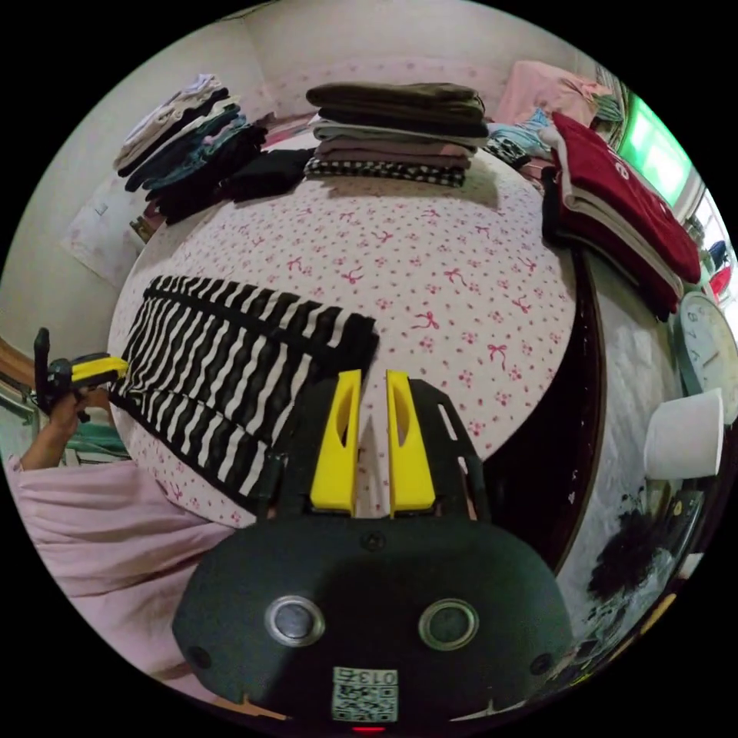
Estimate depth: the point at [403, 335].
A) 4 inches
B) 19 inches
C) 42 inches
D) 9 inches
D
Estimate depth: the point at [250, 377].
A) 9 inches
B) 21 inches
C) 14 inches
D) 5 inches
A
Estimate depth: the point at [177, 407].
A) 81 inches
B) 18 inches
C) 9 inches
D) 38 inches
C
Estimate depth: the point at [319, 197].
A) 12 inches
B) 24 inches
A
